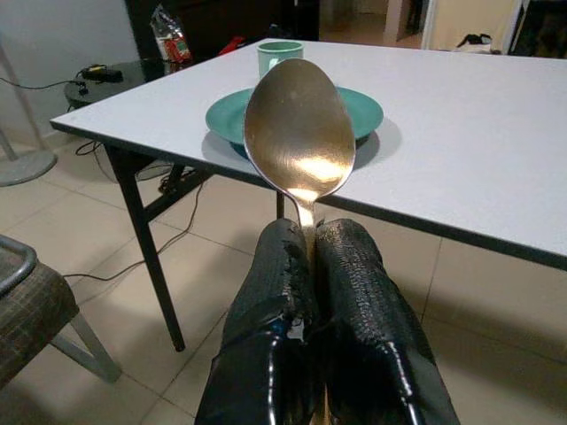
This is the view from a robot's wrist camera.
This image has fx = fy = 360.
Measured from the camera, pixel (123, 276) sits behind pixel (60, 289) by 46.5 cm.
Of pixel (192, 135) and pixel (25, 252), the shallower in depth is pixel (192, 135).
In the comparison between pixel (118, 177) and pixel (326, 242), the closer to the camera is pixel (326, 242).
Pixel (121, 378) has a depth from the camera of 88.0 cm.
